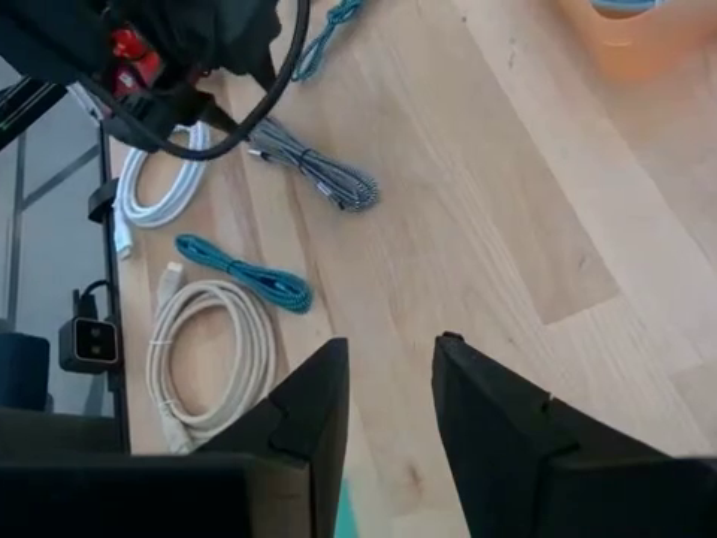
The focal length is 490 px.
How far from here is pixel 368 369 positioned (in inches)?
13.84

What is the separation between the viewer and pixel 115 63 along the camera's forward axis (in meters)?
0.56

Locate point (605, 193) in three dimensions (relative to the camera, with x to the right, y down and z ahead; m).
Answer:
(0.157, -0.048, 0.313)

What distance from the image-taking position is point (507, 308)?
0.32m

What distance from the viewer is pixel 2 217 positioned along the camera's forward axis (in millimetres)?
2433

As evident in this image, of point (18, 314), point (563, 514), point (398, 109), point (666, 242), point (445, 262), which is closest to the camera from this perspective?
point (563, 514)

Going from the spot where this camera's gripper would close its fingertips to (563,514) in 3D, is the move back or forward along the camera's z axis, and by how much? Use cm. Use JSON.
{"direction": "back", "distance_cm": 5.4}

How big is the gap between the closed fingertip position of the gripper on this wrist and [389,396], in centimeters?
24.1

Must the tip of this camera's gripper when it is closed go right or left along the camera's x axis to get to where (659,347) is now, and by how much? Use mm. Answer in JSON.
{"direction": "right", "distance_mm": 163}

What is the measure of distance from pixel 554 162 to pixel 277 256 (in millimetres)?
230

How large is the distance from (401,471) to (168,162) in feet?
1.32

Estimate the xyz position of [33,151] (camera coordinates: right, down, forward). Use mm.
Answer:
(-1729, -624, 2491)

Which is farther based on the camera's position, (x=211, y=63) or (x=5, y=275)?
(x=5, y=275)

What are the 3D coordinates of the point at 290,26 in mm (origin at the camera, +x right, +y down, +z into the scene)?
(-71, -252, 498)

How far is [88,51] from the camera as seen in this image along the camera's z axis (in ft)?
0.80

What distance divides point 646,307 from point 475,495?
0.829 ft

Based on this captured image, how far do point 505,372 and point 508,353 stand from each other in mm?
240

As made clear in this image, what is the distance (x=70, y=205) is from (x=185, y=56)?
2.22m

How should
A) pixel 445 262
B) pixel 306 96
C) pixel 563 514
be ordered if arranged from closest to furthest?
pixel 563 514
pixel 445 262
pixel 306 96

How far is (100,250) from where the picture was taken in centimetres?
53.9

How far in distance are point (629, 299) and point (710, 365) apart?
5.1cm

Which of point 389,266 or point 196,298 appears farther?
point 196,298

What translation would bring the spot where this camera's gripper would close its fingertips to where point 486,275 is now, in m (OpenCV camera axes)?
(0.080, -0.014, 0.223)

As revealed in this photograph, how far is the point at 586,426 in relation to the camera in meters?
0.07

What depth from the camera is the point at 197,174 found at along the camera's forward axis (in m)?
0.48

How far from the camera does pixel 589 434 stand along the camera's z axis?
0.06 meters

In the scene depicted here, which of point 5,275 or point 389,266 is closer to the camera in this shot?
point 389,266
